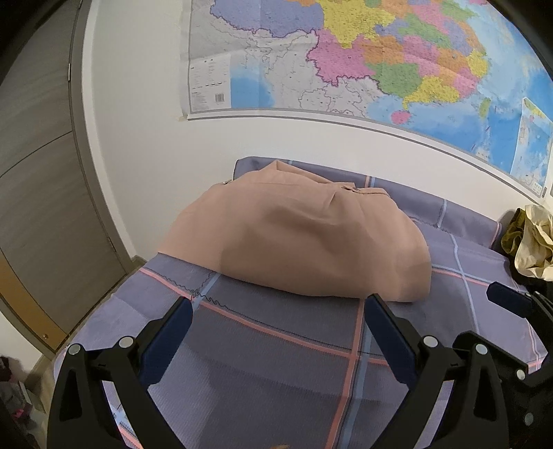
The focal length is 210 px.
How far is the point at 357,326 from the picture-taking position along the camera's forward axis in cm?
18.1

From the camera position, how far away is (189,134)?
501 mm

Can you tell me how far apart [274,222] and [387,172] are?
0.266 meters

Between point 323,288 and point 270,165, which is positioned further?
point 270,165

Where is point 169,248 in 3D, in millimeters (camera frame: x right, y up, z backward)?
(-141, -15, -255)

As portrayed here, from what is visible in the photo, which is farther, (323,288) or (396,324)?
(323,288)

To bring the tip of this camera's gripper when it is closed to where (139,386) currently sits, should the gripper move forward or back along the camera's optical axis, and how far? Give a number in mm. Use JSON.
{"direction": "back", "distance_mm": 90}

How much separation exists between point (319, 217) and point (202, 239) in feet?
0.470

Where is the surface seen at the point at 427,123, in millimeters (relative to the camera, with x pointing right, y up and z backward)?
(267, 203, -267)

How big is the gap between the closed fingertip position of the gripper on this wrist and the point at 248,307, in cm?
8.0

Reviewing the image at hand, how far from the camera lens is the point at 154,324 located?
7.6 centimetres

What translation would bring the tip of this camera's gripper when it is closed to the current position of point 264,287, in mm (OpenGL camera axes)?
(-12, -18, -88)

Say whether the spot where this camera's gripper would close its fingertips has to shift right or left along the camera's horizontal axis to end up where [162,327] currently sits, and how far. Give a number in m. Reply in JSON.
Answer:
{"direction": "left", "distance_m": 0.048}

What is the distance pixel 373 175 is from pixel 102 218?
1.307 metres

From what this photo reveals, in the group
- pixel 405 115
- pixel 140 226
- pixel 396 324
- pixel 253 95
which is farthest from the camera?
pixel 140 226

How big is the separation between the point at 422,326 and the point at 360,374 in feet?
0.299

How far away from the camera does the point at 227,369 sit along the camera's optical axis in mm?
147

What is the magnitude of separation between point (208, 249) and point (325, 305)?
144 mm

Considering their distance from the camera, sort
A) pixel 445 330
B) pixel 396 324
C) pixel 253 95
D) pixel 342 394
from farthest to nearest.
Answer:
pixel 253 95 > pixel 445 330 > pixel 342 394 > pixel 396 324

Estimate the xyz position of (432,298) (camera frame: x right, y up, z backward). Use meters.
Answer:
(0.188, -0.073, -0.198)

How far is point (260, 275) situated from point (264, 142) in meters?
0.329

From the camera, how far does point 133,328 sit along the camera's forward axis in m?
0.163

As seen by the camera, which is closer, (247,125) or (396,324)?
(396,324)

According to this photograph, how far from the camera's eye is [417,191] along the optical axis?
0.337 meters

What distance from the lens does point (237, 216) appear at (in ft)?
0.850

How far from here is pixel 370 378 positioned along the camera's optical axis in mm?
138

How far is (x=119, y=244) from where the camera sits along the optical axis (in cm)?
106.5
